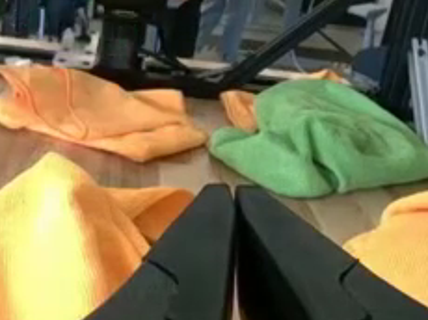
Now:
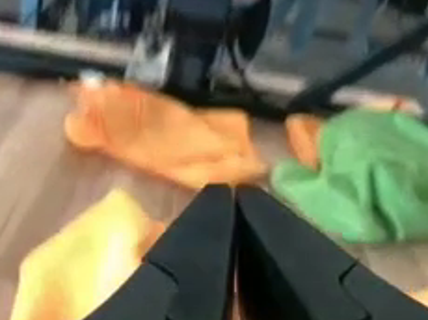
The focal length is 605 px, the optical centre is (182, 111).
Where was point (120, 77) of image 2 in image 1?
[47, 61]
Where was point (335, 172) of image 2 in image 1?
[273, 130]
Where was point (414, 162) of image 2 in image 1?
[349, 119]
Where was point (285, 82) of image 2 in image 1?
[216, 64]
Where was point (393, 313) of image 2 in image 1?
on the gripper
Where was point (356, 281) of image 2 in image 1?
on the gripper
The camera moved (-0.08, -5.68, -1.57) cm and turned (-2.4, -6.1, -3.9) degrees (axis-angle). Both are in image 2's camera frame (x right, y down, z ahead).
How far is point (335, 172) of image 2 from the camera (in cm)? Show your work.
In image 1: (273, 130)
Lens distortion: small
Without the rotation = (273, 130) rotated by (2.4, 6.1, 3.9) degrees = (339, 113)
Disparity in y = 113 − 172 = -59 px
Pixels from centre = 113 − 111 = 2 px
Depth = (focal length × move down − pixels from centre × move ahead) ÷ disparity = (605 × (-5.68) − 2 × (-1.57)) ÷ (-59) = (-3436.4 − (-3.14)) ÷ (-59) = -3433.26 ÷ (-59) = 58.2 cm
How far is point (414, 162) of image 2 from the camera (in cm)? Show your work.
In image 1: (349, 119)
Lens distortion: small
Without the rotation = (349, 119) rotated by (2.4, 6.1, 3.9) degrees = (421, 107)
Disparity in y = 107 − 162 = -55 px
Pixels from centre = 107 − 111 = -4 px
Depth = (focal length × move down − pixels from centre × move ahead) ÷ disparity = (605 × (-5.68) − (-4) × (-1.57)) ÷ (-55) = (-3436.4 − 6.28) ÷ (-55) = -3442.68 ÷ (-55) = 62.6 cm
